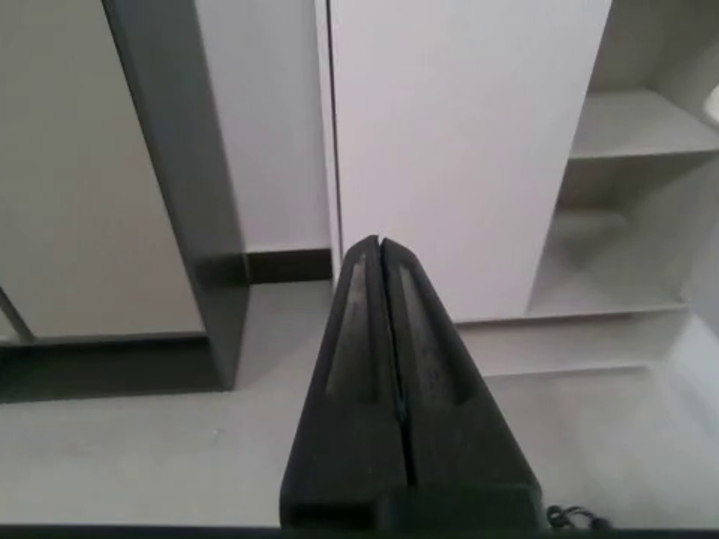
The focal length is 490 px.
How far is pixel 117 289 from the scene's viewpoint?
1.704 ft

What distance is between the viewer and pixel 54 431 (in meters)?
0.612

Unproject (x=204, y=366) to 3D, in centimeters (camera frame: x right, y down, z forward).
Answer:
(-20.4, 12.6, 63.0)

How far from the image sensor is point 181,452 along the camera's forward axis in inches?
23.44

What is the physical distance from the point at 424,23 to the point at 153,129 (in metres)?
0.240

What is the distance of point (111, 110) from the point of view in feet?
1.297

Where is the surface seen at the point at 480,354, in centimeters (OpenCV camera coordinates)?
(16.7, 11.9, 69.2)

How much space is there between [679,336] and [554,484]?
0.264 meters

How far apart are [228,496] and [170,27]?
0.508 meters

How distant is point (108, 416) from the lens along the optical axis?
628 millimetres

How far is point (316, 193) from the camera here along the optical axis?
713 mm

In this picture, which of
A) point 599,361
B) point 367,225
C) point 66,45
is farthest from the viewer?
point 599,361

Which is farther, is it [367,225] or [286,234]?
[286,234]

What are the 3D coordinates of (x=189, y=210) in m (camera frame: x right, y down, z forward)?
(-0.179, -0.062, 0.505)

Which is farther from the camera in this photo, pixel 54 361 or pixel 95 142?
pixel 54 361

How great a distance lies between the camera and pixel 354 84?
0.400 meters

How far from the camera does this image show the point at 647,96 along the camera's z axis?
62.2 centimetres

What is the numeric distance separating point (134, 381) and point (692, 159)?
73.9 centimetres

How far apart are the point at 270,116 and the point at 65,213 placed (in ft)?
0.913

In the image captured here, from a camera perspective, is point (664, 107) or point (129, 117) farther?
point (664, 107)

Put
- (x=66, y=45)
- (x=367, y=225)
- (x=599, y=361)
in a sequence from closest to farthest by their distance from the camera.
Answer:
(x=66, y=45) < (x=367, y=225) < (x=599, y=361)

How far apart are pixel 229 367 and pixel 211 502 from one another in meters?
0.169

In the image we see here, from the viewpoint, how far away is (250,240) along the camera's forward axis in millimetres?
773
